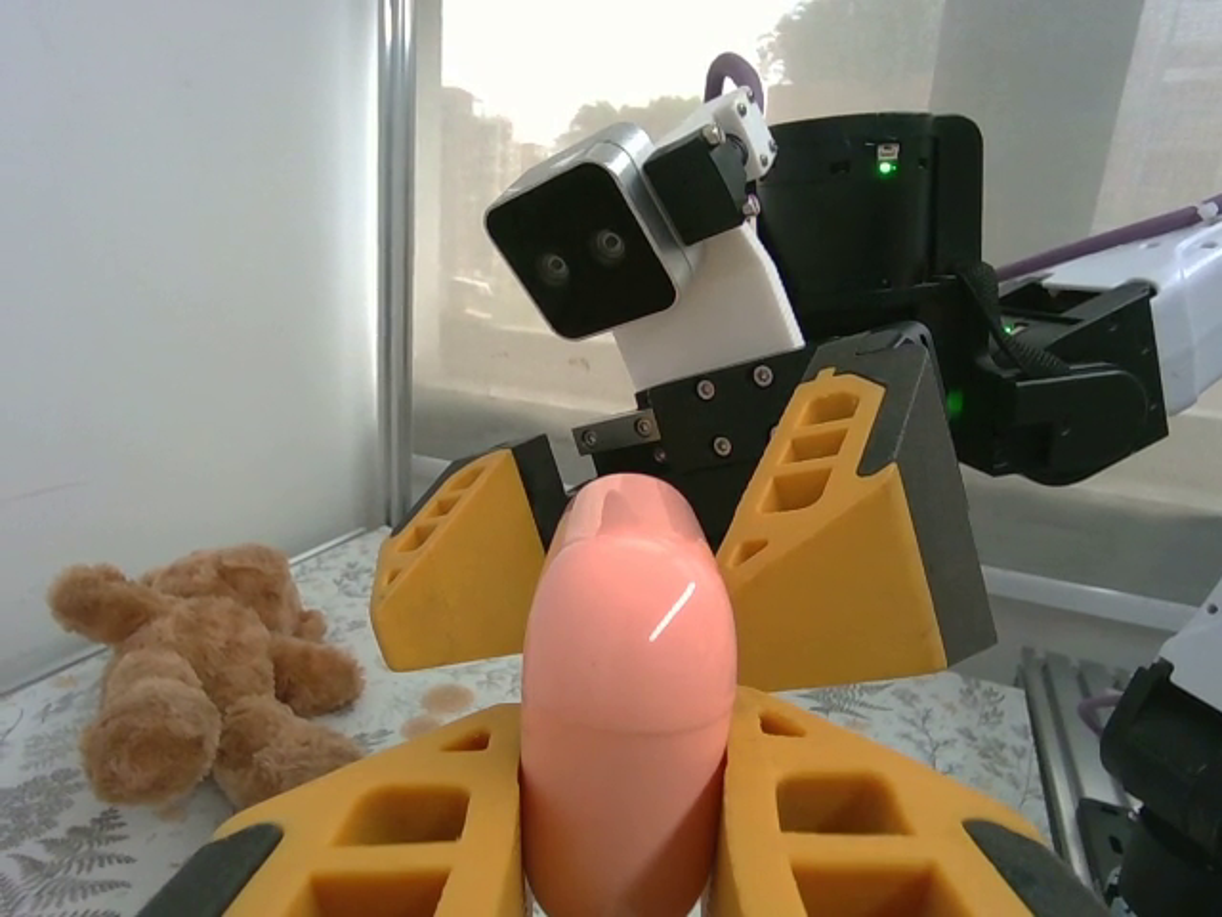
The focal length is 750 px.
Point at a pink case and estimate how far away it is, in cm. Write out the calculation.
Location: (631, 658)
Edges: (524, 696), (734, 696)
Span in pixels = 734 - 524 = 210 px
Real span ≈ 2.0 cm
Distance = focal length × real span / span in pixels = 750 × 2.0 / 210 = 7.1 cm
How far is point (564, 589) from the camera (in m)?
0.070
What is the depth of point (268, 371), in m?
0.791
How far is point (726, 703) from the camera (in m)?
0.071
